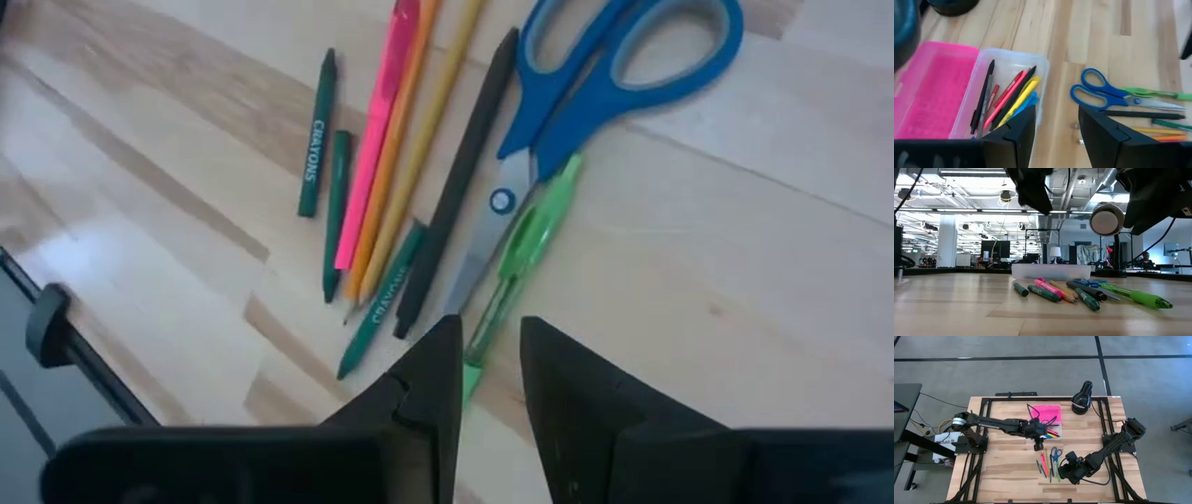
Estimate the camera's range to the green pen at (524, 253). 0.187 m
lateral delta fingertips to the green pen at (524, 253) Right: 0.021 m
